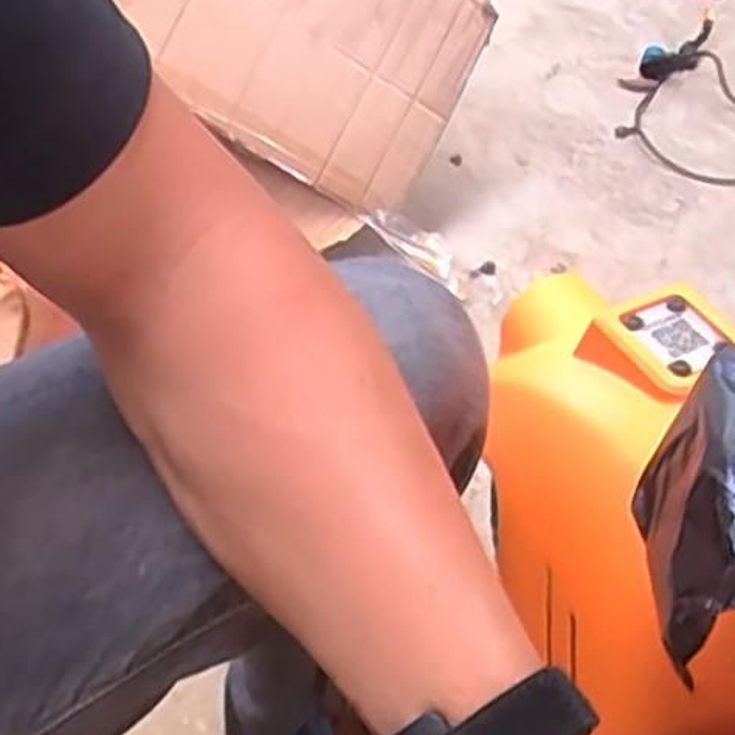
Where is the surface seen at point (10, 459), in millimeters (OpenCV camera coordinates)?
(-127, 33, 338)

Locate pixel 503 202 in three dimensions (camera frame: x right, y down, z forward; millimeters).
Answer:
(162, -196, 1096)

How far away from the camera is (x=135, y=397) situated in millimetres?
301

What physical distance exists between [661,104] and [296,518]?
1.055 m

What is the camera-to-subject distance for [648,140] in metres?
1.113

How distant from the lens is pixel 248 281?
0.277 meters

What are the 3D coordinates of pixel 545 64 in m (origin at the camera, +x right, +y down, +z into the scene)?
(0.247, -0.421, 1.281)

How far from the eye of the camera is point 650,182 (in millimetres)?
1090

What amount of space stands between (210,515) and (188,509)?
0.038 feet

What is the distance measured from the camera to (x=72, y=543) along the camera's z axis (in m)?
0.335

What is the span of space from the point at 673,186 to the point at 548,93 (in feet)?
0.882

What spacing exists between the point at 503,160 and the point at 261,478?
3.113 feet

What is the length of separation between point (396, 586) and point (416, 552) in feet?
0.037

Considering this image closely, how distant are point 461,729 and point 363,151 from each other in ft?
2.747

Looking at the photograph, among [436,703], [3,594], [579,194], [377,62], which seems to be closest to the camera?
[436,703]

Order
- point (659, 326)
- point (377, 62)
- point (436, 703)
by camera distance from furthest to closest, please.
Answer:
point (377, 62)
point (659, 326)
point (436, 703)

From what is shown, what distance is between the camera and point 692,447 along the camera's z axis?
248 millimetres

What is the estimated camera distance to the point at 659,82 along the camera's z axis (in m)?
1.187

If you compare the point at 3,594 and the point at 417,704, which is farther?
the point at 3,594

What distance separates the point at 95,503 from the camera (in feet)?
1.099

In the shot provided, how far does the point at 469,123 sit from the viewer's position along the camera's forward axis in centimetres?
117.5

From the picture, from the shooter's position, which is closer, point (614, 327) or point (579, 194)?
point (614, 327)

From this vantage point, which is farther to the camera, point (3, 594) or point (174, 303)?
point (3, 594)
